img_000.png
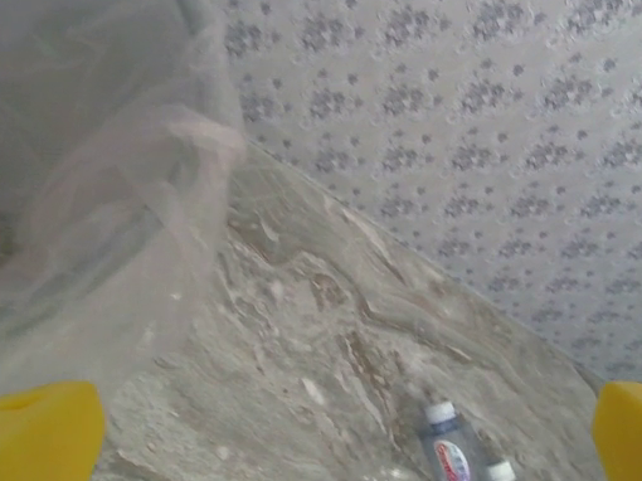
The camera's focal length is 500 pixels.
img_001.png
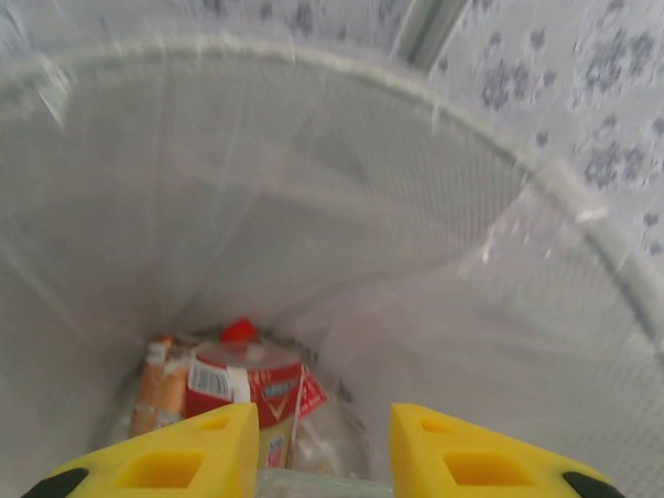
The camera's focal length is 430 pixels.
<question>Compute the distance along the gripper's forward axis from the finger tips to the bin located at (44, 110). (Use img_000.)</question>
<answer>Around 207 millimetres.</answer>
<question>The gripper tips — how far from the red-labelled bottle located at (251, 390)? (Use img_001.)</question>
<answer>Around 170 millimetres.</answer>
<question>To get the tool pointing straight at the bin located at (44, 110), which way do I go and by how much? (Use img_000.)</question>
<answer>171 millimetres to the left; 10 millimetres up.</answer>
